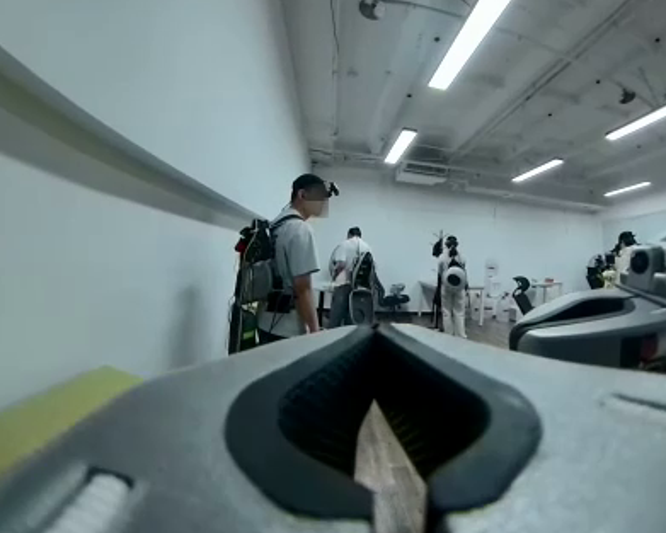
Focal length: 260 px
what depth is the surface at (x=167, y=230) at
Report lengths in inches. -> That's 45.6 inches.
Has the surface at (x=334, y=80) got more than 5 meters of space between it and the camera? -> no
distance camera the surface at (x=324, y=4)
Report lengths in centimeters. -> The camera is 138.6 centimeters from the surface at (x=324, y=4).
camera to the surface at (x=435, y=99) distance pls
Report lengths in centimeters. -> I'd estimate 273.6 centimeters.
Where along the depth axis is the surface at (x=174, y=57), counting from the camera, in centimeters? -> That's 66.6 centimeters.
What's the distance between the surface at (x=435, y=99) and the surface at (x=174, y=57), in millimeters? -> Approximately 3200 millimeters.
